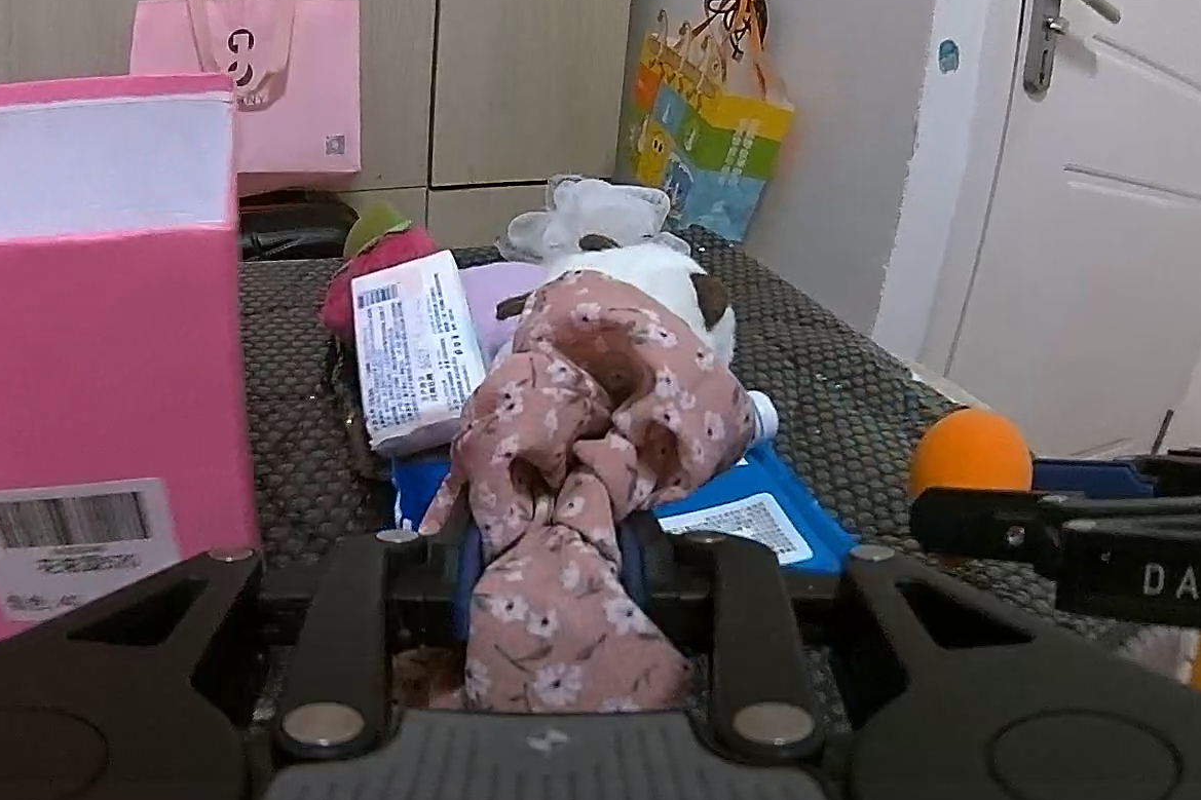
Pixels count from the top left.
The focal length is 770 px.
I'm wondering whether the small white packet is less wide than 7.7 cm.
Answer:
Yes.
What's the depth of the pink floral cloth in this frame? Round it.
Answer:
14 cm.
